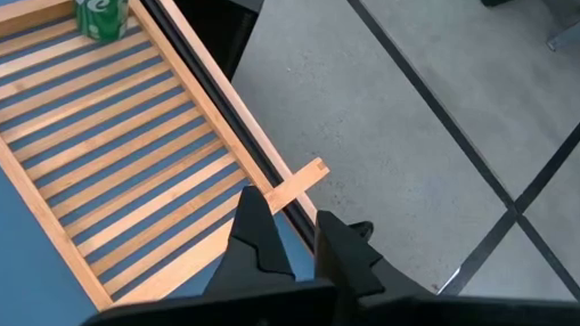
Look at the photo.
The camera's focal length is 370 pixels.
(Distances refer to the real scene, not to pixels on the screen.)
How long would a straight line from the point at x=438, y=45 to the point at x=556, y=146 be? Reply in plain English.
The actual distance between the point at x=438, y=45 and the point at x=556, y=146 is close to 0.86 m.
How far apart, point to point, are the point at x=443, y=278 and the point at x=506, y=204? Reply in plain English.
A straight line from the point at x=443, y=278 to the point at x=506, y=204 would be 0.55 m long.
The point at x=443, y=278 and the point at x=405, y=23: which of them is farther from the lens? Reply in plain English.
As for the point at x=443, y=278 and the point at x=405, y=23, the farther away is the point at x=405, y=23.
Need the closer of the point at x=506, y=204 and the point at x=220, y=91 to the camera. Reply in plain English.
Between the point at x=506, y=204 and the point at x=220, y=91, the one that comes first in depth is the point at x=220, y=91.
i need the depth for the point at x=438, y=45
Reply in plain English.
In this image, the depth of the point at x=438, y=45 is roughly 1.98 m.
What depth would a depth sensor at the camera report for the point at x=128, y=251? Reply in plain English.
The depth of the point at x=128, y=251 is 0.43 m.
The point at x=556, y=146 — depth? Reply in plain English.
Measured from the camera, the point at x=556, y=146 is 2.05 m away.
